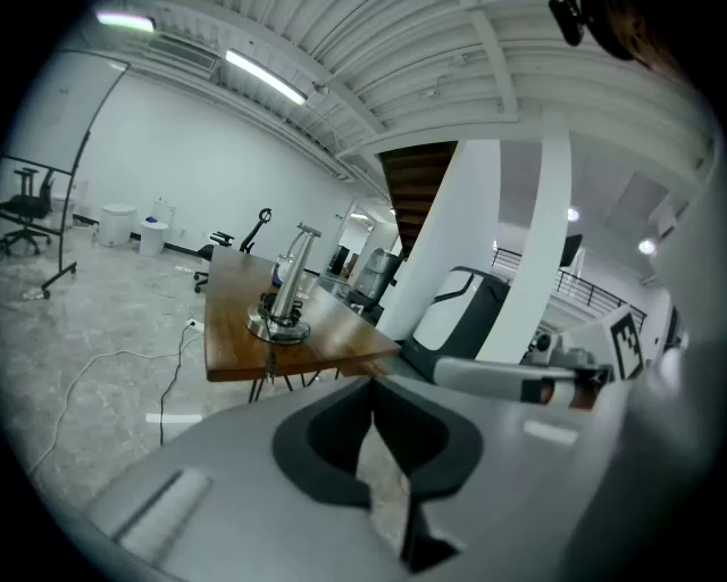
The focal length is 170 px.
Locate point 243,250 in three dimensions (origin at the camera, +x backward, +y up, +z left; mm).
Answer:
(-1717, 486, 1420)

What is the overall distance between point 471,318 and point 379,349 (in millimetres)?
1045

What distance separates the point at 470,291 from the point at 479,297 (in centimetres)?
8.9

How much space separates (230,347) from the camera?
24.7 cm

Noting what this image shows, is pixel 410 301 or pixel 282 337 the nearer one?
pixel 282 337

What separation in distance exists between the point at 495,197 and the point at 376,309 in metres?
2.741

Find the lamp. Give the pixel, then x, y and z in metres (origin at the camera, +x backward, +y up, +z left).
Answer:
(284, 299), at (-0.360, -0.016, 0.181)

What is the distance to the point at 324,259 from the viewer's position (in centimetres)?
378.2

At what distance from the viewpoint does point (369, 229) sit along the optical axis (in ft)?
14.210

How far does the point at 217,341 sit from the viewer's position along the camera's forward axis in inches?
9.42

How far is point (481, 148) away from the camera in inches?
59.58

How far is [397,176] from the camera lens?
2393mm

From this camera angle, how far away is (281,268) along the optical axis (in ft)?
2.096

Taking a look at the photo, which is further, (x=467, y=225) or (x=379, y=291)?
(x=379, y=291)

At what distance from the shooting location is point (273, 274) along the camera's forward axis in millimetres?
647

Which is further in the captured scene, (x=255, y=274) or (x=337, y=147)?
(x=337, y=147)

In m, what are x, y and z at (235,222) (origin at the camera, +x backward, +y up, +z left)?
(-2.386, 1.196, 2.215)

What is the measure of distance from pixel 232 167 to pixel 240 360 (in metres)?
3.378
